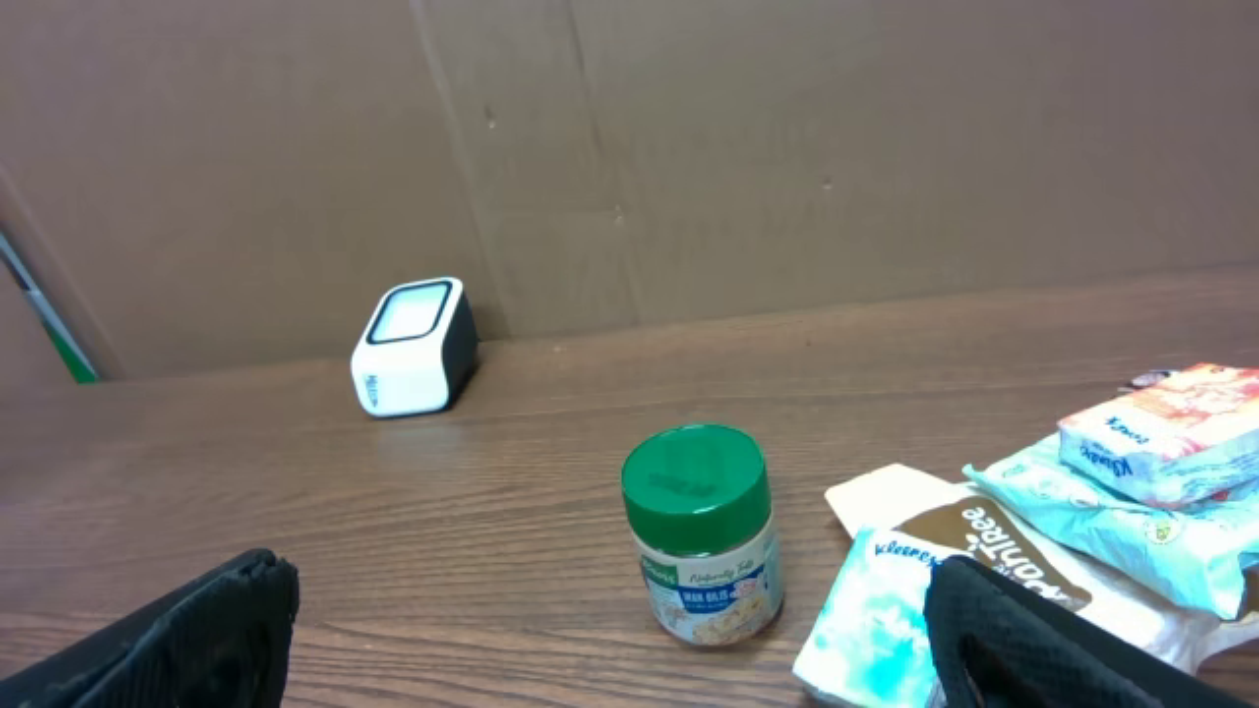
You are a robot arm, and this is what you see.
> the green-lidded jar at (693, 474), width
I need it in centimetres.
Around 6.0 centimetres across.
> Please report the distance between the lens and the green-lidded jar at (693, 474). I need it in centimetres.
The camera is 28.0 centimetres from the green-lidded jar at (693, 474).
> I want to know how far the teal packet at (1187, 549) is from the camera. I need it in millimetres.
Roughly 217 millimetres from the viewpoint.
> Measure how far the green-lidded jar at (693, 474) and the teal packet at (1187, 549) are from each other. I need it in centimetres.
They're about 17.5 centimetres apart.
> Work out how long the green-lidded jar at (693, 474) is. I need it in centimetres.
Around 9.9 centimetres, longest side.
